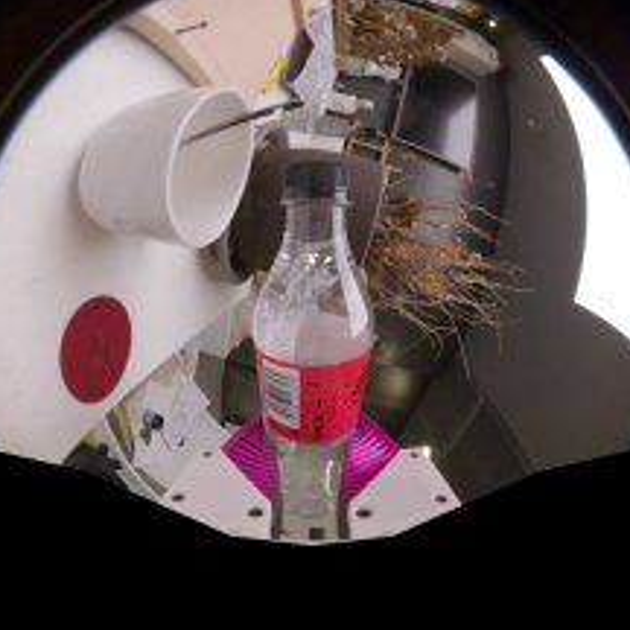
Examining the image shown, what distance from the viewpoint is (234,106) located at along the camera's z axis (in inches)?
3.97

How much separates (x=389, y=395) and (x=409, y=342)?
85.1cm

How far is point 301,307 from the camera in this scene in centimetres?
8.3

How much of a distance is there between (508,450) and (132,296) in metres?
2.32

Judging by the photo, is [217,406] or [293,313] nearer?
[293,313]

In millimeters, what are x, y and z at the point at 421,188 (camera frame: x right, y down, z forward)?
(1020, -1212, 2067)

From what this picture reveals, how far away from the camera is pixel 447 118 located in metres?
1.73

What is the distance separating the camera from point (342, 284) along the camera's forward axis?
86 millimetres

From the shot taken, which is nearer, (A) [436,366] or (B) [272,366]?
(B) [272,366]

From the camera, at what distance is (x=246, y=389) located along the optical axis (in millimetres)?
3230

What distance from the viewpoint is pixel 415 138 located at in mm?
1868

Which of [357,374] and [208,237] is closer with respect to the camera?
[357,374]

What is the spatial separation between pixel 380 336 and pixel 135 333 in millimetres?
2690

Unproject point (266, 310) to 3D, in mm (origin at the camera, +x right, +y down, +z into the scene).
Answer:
(-17, -2, 88)

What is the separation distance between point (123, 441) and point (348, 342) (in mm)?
769

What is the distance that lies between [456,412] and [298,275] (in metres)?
2.90

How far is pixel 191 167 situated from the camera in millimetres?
136

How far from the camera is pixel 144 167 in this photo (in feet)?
0.23

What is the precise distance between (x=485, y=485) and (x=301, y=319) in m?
2.38

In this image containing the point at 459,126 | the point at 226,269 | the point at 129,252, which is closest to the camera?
the point at 129,252

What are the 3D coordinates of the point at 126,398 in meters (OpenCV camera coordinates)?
(-0.502, 0.223, 0.511)

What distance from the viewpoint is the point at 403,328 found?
2.68 m

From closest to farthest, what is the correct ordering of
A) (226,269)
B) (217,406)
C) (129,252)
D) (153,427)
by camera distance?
(129,252)
(226,269)
(153,427)
(217,406)
